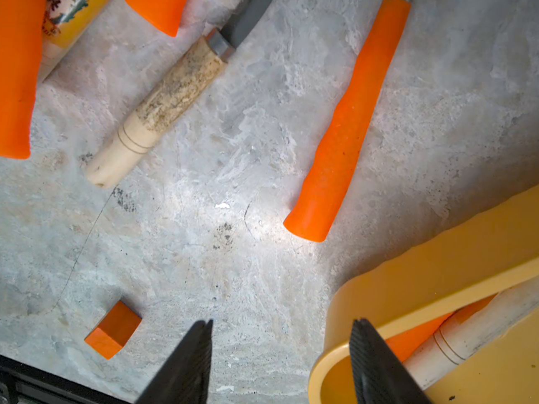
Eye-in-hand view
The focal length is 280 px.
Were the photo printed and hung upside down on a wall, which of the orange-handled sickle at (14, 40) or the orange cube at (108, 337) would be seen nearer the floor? the orange-handled sickle
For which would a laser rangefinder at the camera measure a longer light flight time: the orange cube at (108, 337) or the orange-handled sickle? the orange cube
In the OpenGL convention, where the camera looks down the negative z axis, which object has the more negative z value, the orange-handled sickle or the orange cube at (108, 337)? the orange cube
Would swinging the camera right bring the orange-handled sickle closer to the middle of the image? no
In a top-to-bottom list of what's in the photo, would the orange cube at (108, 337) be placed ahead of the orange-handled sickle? no
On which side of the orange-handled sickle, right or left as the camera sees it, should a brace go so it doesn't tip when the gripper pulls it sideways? right
